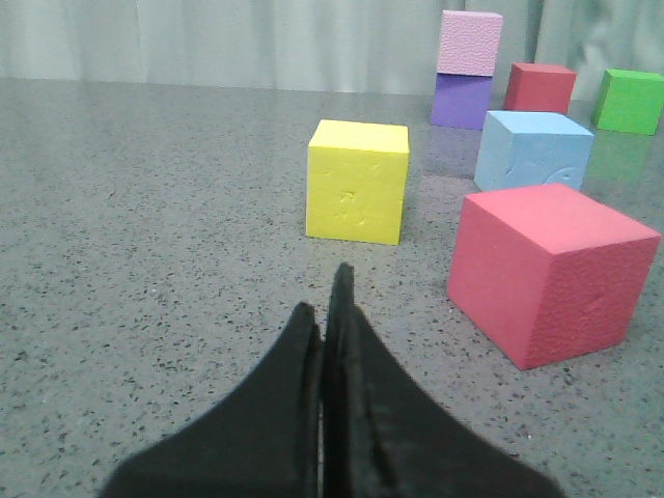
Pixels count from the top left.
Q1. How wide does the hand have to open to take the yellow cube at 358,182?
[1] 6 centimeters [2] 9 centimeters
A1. [1]

